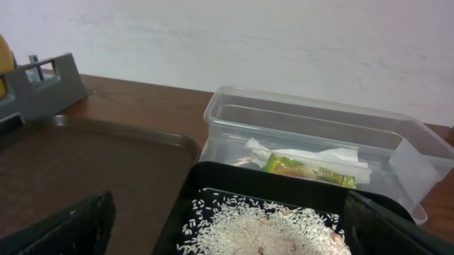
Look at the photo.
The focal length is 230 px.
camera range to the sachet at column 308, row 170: 0.34 m
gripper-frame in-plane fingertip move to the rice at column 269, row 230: right: 0.05 m, down: 0.16 m
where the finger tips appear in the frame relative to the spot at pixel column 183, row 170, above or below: below
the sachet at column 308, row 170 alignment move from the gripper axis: right: 0.12 m, down: 0.13 m
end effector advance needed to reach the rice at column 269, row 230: 0.13 m
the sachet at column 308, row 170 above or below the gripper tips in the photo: above
